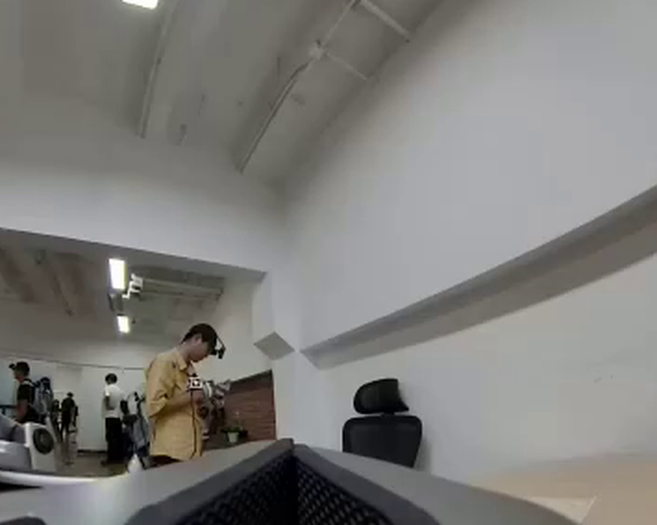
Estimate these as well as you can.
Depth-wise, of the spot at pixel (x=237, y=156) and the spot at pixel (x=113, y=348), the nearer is the spot at pixel (x=237, y=156).
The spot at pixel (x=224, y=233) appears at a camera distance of 2.0 meters.
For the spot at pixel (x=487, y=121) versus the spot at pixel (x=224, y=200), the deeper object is the spot at pixel (x=224, y=200).
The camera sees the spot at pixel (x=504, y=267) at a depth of 1.0 meters.
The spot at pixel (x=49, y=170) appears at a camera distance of 1.4 meters.
